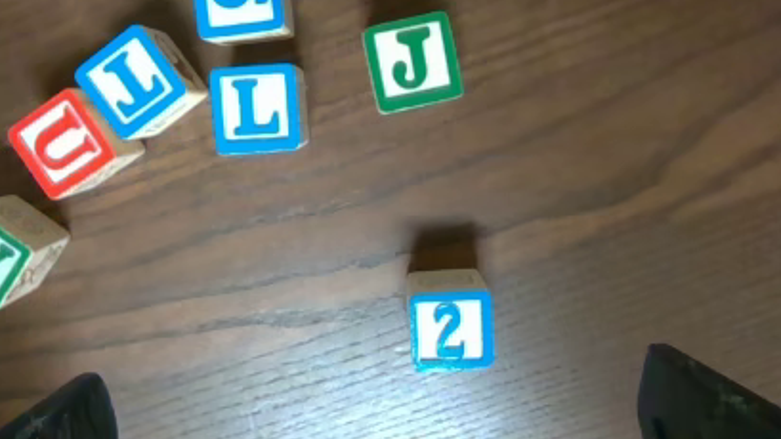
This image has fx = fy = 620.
A scan reads the image's pixels row by row starting from the bottom. Which does it reach first, the red-printed block at column 73, row 153 or the cube at column 447, row 294?
The cube
Is it accurate to tell a viewer of this photo that the cube at column 447, row 294 sits on the left side of the red-printed block at column 73, row 153?
No
To get the cube at column 447, row 294 sliding away from the red-printed block at column 73, row 153, which side of it do I hit, right or left, camera view?
Left
